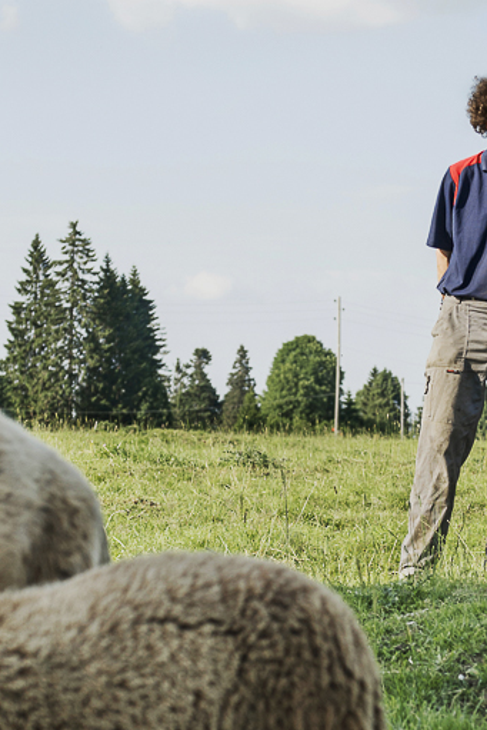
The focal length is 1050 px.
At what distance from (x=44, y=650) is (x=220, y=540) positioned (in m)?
7.55

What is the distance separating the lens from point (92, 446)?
54.7 ft

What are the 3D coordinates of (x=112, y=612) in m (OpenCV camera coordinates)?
(-0.33, 0.61, 2.59)

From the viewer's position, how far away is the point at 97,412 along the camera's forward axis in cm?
5905

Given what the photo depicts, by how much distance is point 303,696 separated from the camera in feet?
8.28

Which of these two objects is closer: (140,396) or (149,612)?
(149,612)

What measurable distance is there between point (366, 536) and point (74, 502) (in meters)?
8.07

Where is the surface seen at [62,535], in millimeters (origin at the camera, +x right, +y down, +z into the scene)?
(-536, 505, 3114)

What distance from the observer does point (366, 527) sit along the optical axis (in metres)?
11.8

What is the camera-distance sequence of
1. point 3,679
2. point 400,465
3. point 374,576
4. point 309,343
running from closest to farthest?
1. point 3,679
2. point 374,576
3. point 400,465
4. point 309,343

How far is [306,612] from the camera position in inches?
103

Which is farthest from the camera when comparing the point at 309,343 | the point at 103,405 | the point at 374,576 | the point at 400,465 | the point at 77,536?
the point at 309,343

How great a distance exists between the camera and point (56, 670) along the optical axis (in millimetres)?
2478

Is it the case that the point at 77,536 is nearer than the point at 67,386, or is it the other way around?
the point at 77,536

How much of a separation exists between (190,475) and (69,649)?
12.3 metres

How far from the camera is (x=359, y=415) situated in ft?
222

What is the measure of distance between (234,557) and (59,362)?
5963 centimetres

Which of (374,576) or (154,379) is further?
(154,379)

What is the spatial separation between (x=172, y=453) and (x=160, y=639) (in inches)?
544

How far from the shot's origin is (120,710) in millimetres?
2450

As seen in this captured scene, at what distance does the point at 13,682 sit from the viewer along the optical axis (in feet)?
8.07

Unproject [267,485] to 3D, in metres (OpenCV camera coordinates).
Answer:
(0.34, 1.68, 14.56)

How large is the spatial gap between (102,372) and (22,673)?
59.7 metres
